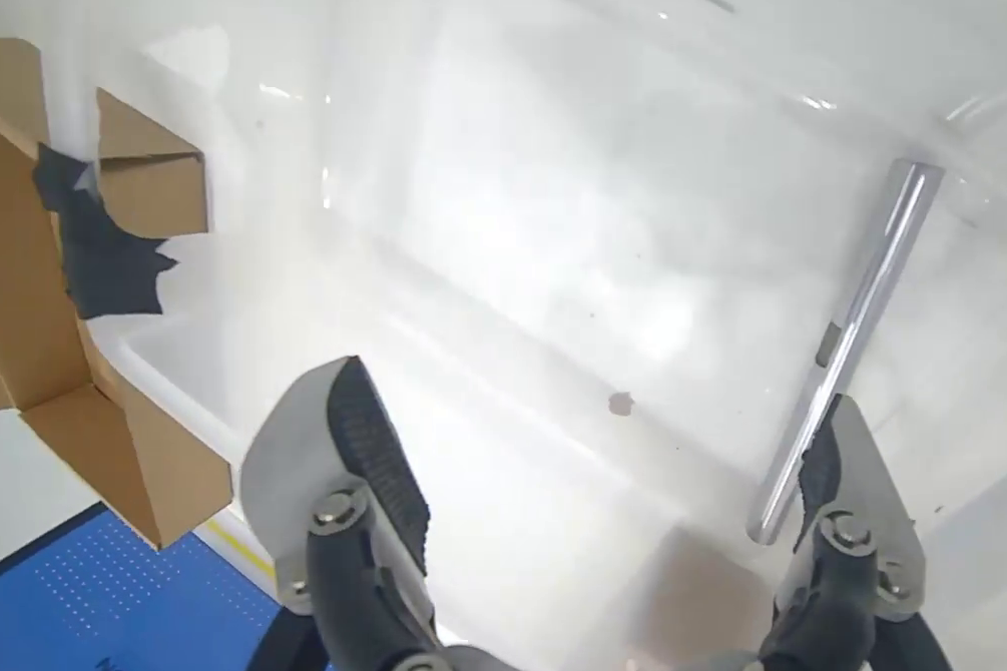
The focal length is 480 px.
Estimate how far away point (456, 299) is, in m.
0.21
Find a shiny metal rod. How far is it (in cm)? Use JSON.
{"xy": [912, 186], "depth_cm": 13.3}
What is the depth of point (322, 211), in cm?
22.5
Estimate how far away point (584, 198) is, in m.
0.17
